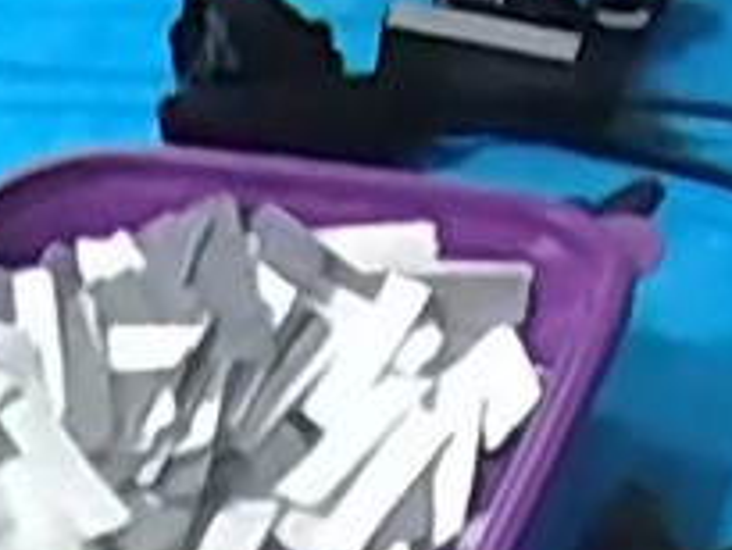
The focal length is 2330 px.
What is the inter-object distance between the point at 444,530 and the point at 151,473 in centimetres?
7.4

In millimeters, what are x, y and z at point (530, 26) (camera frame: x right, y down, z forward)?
(48, -72, 676)

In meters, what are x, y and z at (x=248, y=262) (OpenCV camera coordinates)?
(-0.030, -0.003, 0.605)

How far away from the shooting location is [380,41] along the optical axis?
2.318 feet

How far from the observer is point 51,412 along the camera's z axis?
585 millimetres

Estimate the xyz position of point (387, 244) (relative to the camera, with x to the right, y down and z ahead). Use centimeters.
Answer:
(0.6, -0.8, 60.4)

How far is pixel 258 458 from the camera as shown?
1.881 ft

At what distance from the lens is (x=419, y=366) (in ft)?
1.92

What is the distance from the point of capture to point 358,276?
1.988ft

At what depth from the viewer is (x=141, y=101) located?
721 mm

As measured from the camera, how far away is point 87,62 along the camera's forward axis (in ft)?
2.47

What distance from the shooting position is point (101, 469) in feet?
1.87

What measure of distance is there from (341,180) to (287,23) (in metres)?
0.10

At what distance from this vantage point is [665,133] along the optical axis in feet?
2.23
